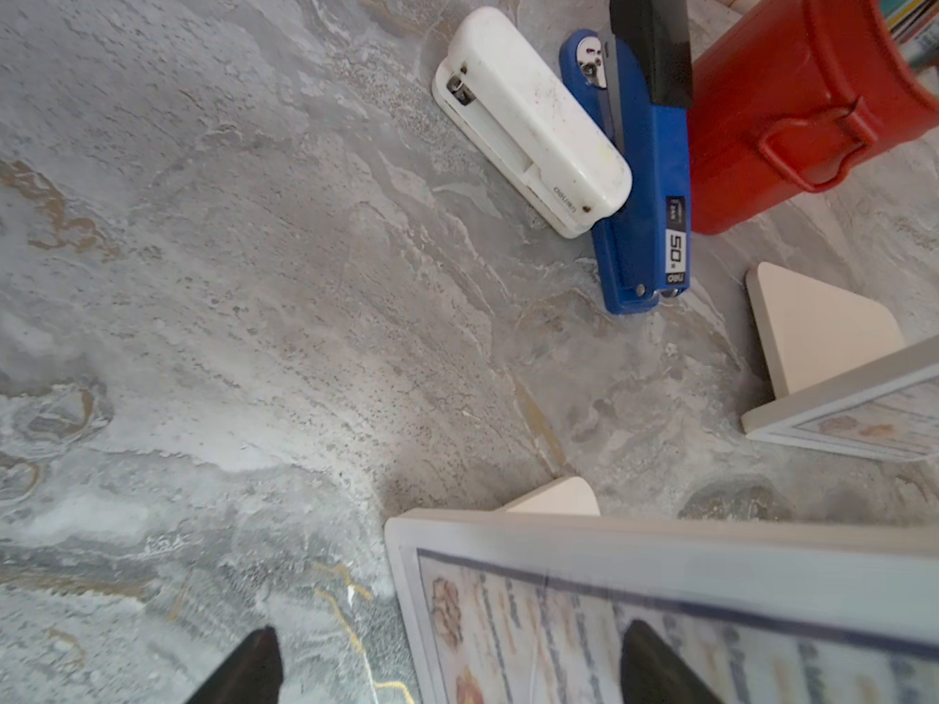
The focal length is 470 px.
> Pulling a blind down over this picture from the top, which disappears first: the framed DIM SUM INN menu at column 910, row 657 or the blue stapler at column 625, row 72?
the blue stapler
> With fake shallow focus locked on the nearest part of the scene, which of the blue stapler at column 625, row 72 or the framed DIM SUM INN menu at column 910, row 657 would look crisper?
the framed DIM SUM INN menu
> Between saying the framed DIM SUM INN menu at column 910, row 657 is on the photo's right and saying it is on the photo's left, which is accurate, the first or the second?
the first
> For the quickest grab of the blue stapler at column 625, row 72, should the gripper parked at the right or left edge of the picture be used?
right
